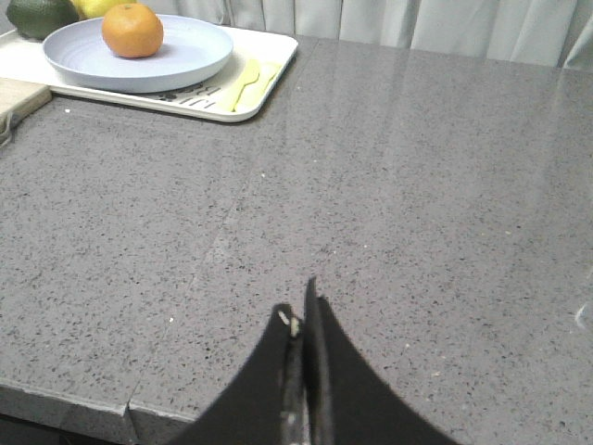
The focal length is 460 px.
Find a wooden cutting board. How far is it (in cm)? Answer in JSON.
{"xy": [21, 97], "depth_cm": 46.9}
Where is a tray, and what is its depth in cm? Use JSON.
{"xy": [23, 62], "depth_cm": 57.4}
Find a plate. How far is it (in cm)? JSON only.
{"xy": [196, 48], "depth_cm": 64.8}
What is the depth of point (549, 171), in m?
0.451
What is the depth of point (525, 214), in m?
0.393
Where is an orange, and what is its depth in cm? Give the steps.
Position in the image: (132, 31)
Opposite edges: (102, 33), (162, 28)
Size in the image = sqrt((162 - 102)^2 + (33 - 28)^2) = 60 px
True size ≈ 7.2 cm
Distance from the camera = focal length * true size / size in the image = 460 * 7.2 / 60 = 55.2 cm
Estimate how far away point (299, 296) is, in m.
0.307
